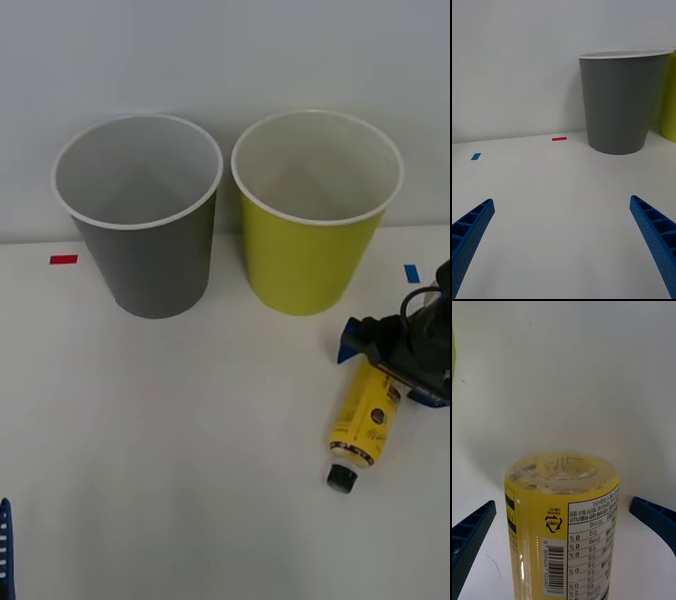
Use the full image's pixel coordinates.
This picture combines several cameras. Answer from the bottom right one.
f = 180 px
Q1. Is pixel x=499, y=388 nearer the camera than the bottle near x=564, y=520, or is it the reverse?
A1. The bottle near x=564, y=520 is in front.

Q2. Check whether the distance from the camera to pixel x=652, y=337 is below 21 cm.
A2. yes

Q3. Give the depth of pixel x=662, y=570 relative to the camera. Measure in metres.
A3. Depth: 0.139 m.

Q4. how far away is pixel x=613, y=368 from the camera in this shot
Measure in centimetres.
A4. Its depth is about 11.4 cm.

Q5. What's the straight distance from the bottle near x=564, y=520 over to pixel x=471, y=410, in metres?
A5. Roughly 0.123 m.

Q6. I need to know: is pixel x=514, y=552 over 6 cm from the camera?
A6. yes

